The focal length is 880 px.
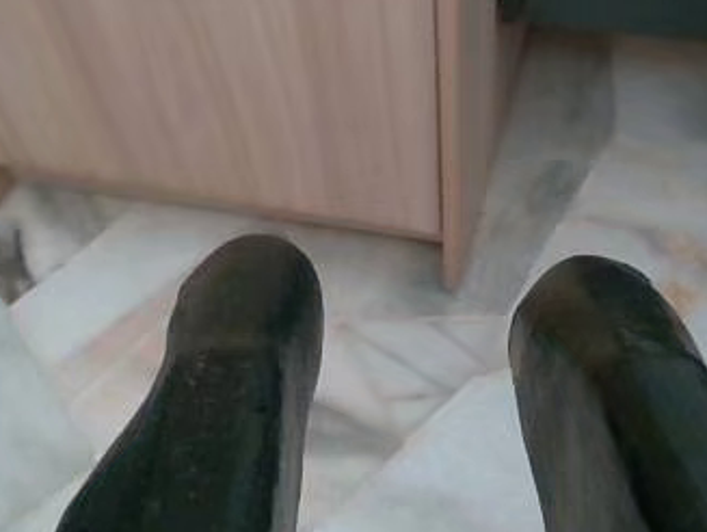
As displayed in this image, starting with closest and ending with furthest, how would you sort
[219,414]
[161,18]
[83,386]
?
[219,414] → [161,18] → [83,386]

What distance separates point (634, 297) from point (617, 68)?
106.1 cm

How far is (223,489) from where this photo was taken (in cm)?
6.1

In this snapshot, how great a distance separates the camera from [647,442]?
0.225 feet

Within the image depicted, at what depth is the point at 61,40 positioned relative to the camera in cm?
76.6

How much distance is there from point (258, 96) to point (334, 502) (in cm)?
36.6

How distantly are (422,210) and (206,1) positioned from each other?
274 mm

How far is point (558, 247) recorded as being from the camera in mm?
928

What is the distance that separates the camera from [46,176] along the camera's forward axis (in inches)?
38.20

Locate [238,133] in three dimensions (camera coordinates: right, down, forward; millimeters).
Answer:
(-104, -121, 800)

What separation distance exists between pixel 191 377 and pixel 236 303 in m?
0.017

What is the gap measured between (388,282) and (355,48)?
31.0cm

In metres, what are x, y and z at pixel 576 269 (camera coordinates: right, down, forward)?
(0.025, 0.000, 0.099)

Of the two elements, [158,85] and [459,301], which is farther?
[459,301]

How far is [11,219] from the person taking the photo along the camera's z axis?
1.020 m

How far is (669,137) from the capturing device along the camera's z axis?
3.286ft

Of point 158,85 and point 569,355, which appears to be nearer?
point 569,355

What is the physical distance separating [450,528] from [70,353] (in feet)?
1.400

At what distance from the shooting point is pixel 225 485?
0.062 meters

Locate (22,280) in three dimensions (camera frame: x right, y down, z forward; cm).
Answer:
(-36.6, 1.6, 96.6)

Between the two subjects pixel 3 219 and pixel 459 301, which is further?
pixel 3 219

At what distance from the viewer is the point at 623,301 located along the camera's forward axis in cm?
9.0

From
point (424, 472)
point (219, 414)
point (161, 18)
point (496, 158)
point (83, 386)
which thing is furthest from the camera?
point (496, 158)
